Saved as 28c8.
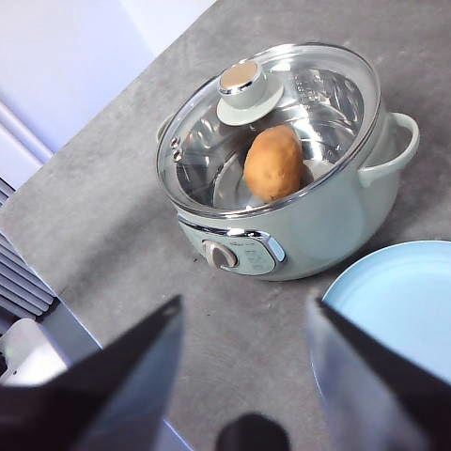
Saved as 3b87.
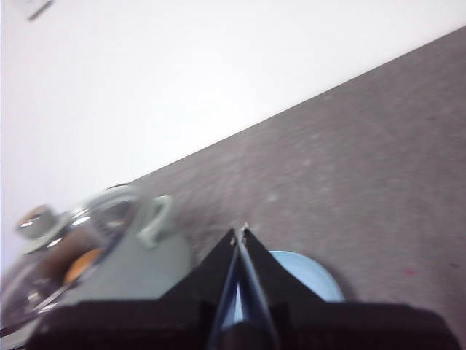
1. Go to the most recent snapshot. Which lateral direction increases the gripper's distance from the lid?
Right
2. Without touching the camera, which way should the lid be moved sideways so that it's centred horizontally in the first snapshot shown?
Left
